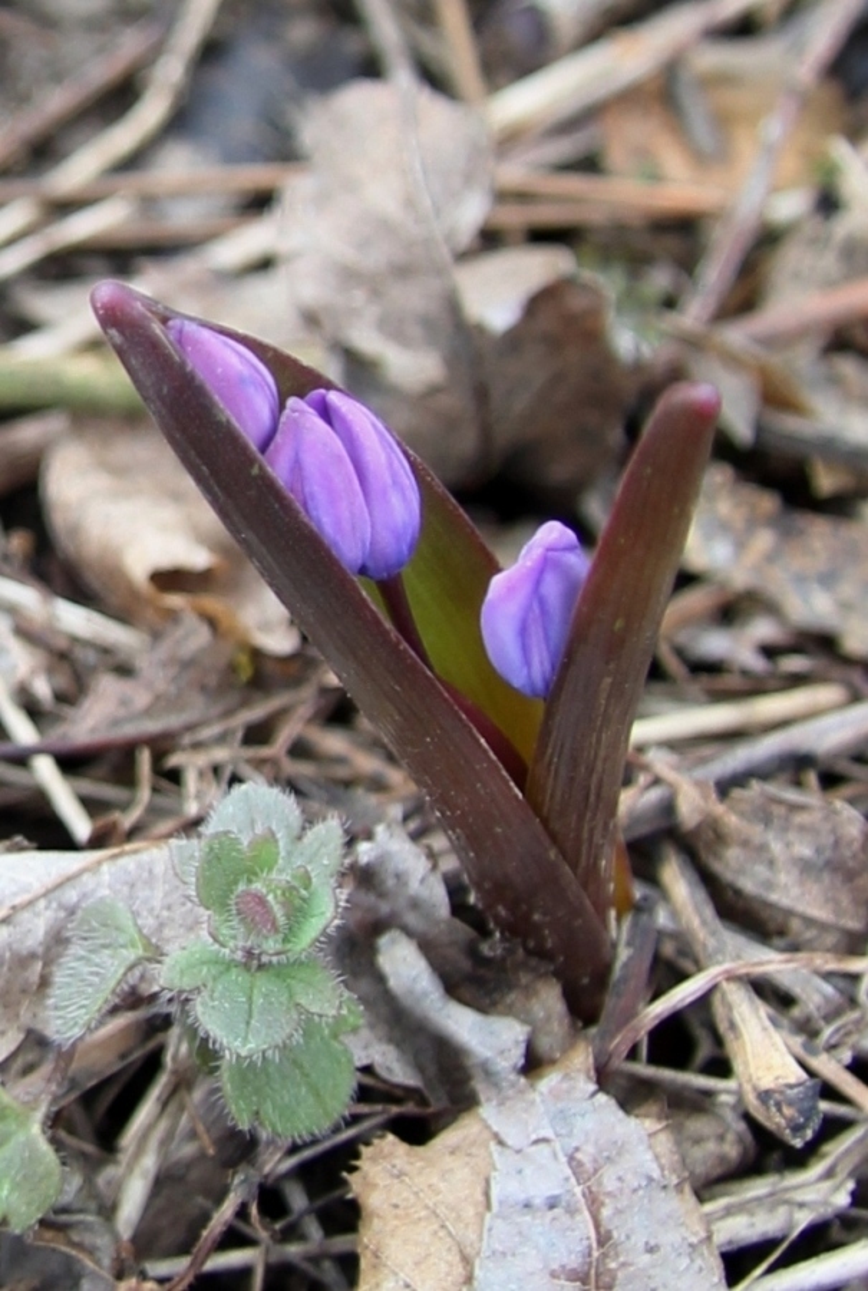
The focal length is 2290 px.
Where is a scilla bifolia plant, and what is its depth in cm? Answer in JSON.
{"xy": [432, 610], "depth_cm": 15.1}
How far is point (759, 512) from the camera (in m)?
0.213
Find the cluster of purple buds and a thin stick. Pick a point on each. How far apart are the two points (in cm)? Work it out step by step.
Cluster of purple buds: at (386, 502), depth ~ 14.0 cm
Thin stick: at (742, 1016), depth ~ 16.0 cm
Gap in the image plane ~ 4.2 cm
Depth gap = 16.0 - 14.0 = 2.0 cm
Distance = sqrt(gap in the image plane**2 + depth gap**2) = sqrt(4.2**2 + 2.0**2) = 4.7 cm
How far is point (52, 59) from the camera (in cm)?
26.9
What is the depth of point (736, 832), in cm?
17.2
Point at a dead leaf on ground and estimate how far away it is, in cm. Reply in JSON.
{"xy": [393, 256], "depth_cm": 21.7}
